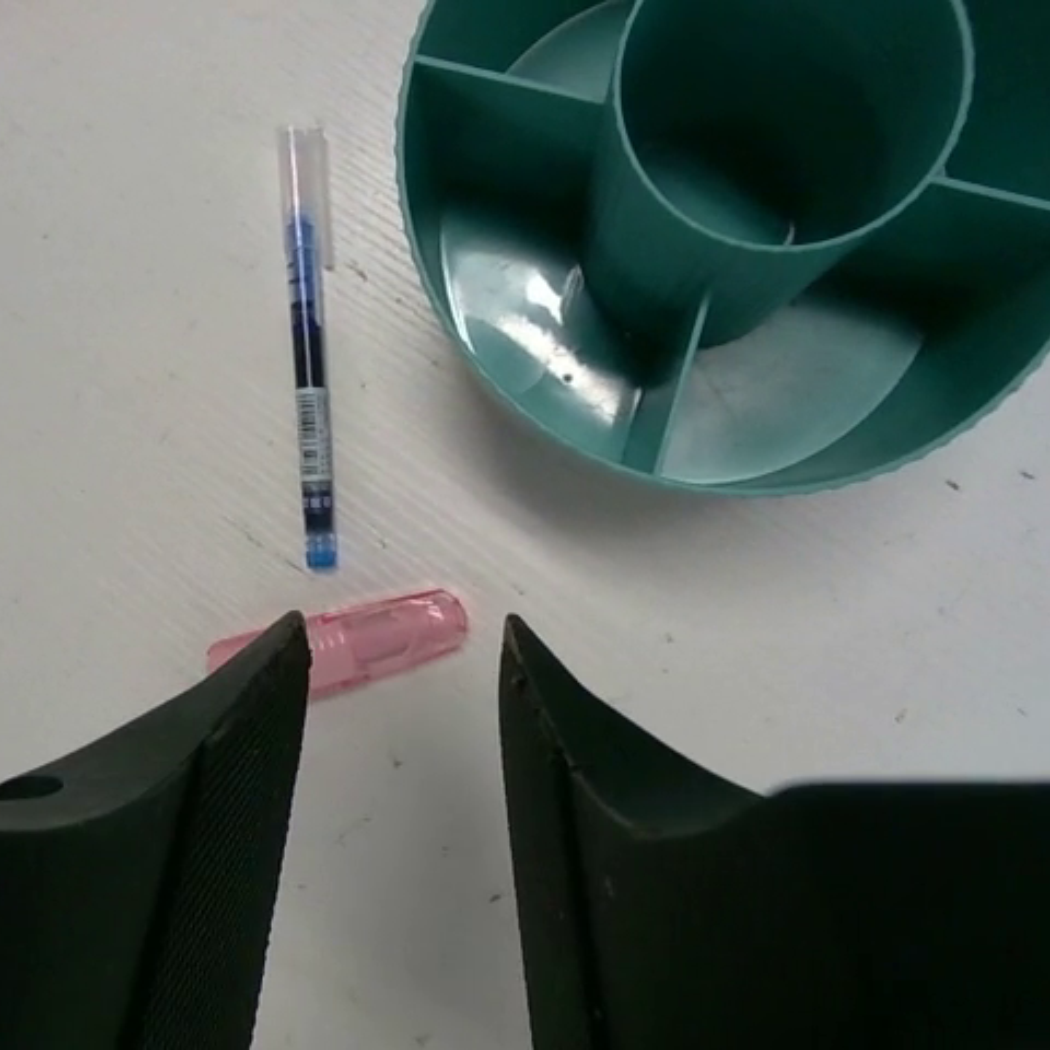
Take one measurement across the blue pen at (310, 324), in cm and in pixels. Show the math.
Physical size ≈ 14.4 cm
Endpoints: (302, 129), (322, 570)
Size in the image = √((322 - 302)² + (570 - 129)²) = 441 px
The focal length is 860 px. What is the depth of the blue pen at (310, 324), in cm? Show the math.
Depth = focal length × physical size / size in the image = 860 × 14.4 / 441 = 28.1 cm
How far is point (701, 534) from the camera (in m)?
0.271
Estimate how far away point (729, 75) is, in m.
0.200
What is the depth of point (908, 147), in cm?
16.5
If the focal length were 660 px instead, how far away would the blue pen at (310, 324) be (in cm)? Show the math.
Depth = focal length × physical size / size in the image = 660 × 14.4 / 441 = 21.6 cm
